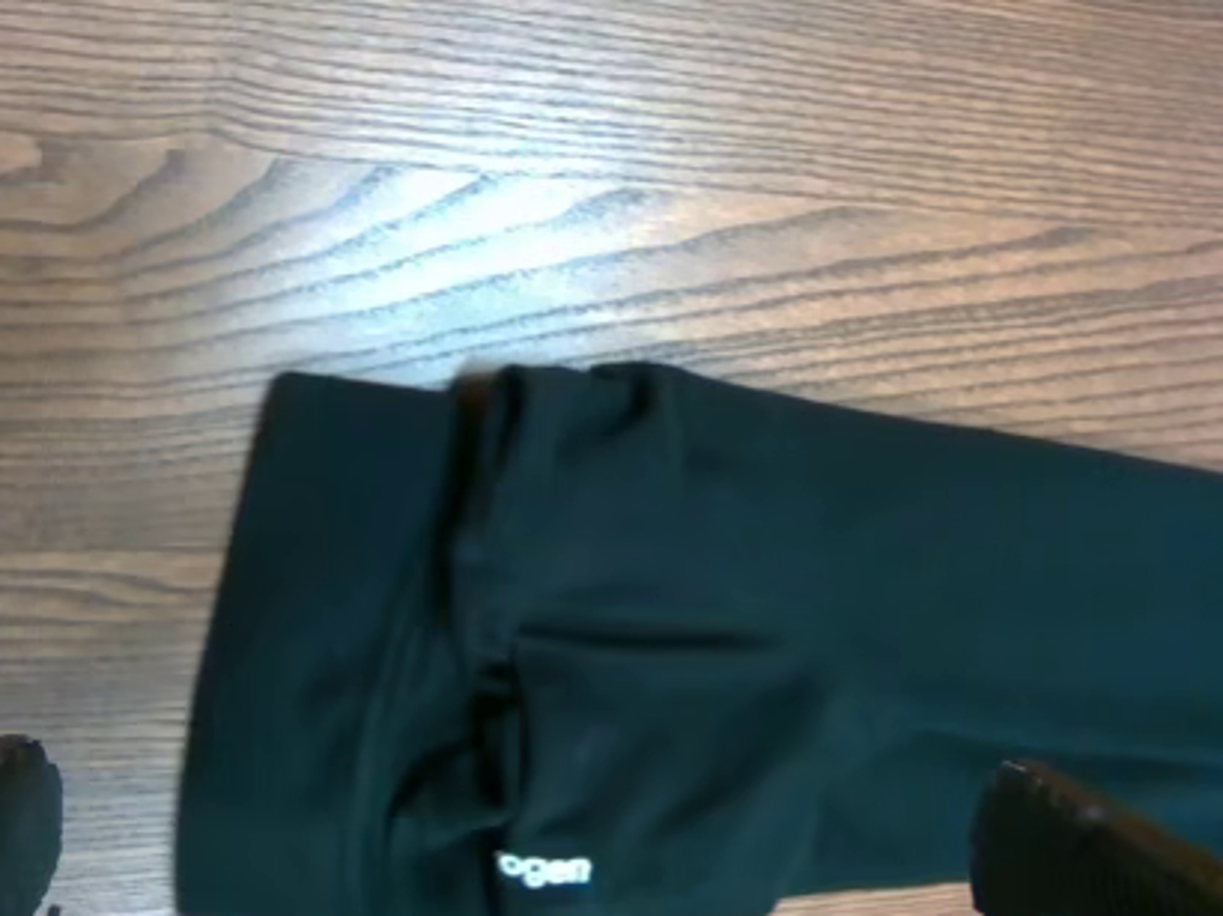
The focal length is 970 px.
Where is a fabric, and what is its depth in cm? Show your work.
Position in the image: (660, 622)
Edges: (813, 403), (830, 886)
Apparent span = sqrt((830 - 813)^2 + (886 - 403)^2) = 483 px
Physical span ≈ 18.4 cm
Depth = focal length * physical span / apparent span = 970 * 18.4 / 483 = 37.0 cm
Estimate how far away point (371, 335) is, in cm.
30.9
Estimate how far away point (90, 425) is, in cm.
29.1
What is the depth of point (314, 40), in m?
0.294
